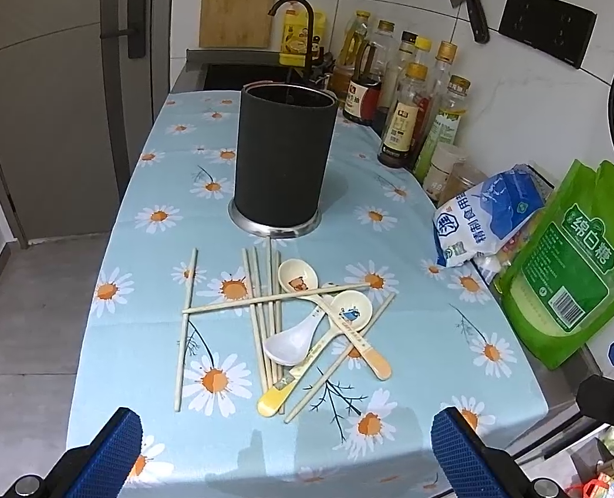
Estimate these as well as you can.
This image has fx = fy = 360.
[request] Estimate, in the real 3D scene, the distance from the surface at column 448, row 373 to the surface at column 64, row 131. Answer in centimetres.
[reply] I'd say 162.6 cm.
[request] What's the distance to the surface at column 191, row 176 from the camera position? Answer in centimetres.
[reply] Maybe 52.1 cm.
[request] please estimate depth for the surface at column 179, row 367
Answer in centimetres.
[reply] Looks like 28.2 cm.
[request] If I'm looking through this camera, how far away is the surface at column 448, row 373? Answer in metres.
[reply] The surface at column 448, row 373 sits about 0.323 m away.
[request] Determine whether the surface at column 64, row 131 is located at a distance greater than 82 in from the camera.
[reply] no
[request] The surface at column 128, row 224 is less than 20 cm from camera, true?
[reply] no
